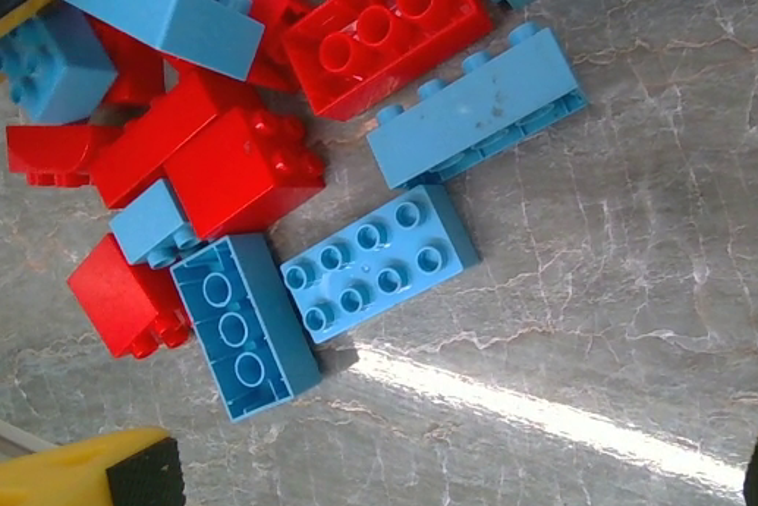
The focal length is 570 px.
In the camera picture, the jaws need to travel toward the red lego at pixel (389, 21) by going up.
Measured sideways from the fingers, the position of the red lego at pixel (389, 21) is 0.023 metres left.
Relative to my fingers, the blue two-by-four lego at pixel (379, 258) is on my left.
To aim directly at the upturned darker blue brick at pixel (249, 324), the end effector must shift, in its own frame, down.
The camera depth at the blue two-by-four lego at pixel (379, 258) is 0.193 metres.
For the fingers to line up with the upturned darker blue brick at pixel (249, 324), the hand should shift 0.078 metres left.
